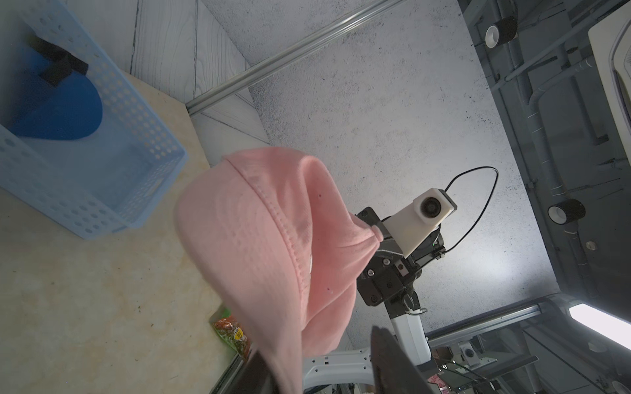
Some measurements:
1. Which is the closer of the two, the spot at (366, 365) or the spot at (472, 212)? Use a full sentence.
Between the spot at (366, 365) and the spot at (472, 212), the one that comes first in depth is the spot at (366, 365).
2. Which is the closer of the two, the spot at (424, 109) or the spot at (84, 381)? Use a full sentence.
Between the spot at (424, 109) and the spot at (84, 381), the one that comes first in depth is the spot at (84, 381).
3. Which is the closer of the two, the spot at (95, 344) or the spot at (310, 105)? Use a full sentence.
Between the spot at (95, 344) and the spot at (310, 105), the one that comes first in depth is the spot at (95, 344).
